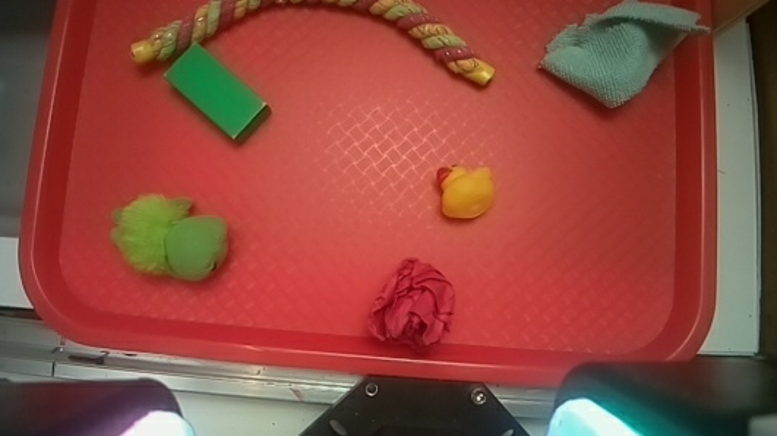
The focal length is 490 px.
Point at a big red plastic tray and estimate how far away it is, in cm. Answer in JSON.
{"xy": [379, 338], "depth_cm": 26.1}
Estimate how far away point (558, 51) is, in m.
0.292
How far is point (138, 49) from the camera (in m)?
0.283
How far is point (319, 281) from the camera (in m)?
0.288
